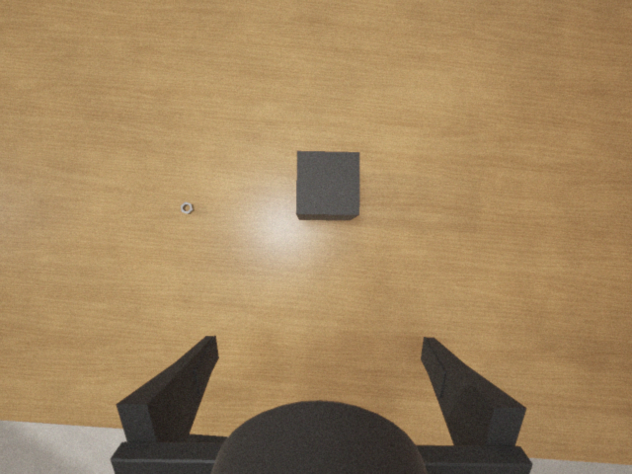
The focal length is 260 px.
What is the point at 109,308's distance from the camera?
9.33 inches

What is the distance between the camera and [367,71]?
0.248 metres

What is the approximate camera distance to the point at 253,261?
0.790 feet

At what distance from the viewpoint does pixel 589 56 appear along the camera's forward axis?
0.831 ft

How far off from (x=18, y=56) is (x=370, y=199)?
1.166 ft

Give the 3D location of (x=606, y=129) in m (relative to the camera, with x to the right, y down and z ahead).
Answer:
(0.282, -0.104, 0.251)

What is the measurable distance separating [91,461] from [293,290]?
120.7cm

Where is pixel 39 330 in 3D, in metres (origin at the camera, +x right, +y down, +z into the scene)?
(-0.250, 0.085, 0.235)

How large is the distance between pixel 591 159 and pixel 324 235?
268 mm

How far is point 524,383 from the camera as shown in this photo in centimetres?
24.3

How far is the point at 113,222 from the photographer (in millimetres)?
239

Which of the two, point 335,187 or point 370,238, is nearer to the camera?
point 335,187

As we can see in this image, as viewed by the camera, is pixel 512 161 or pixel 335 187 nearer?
pixel 335 187

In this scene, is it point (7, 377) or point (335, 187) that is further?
point (7, 377)

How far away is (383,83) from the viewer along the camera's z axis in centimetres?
24.8

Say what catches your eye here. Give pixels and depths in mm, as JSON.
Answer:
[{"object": "nut", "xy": [184, 207], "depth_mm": 239}, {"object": "cube", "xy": [328, 185], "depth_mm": 196}]

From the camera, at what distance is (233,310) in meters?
0.239

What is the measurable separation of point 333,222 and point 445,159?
0.123m
